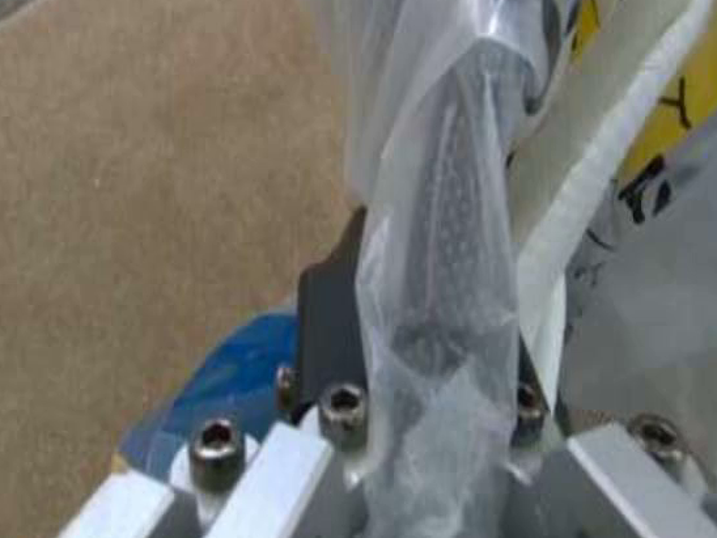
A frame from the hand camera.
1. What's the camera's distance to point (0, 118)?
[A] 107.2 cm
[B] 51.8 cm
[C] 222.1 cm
[B] 51.8 cm
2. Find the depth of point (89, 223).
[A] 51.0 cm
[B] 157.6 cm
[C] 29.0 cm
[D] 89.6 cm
[A] 51.0 cm
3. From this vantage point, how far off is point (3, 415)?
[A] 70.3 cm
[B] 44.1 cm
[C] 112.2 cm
[B] 44.1 cm
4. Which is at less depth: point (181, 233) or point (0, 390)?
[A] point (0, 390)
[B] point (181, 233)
[A] point (0, 390)
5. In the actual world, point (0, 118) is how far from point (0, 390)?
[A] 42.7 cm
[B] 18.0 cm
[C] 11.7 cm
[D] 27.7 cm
[B] 18.0 cm
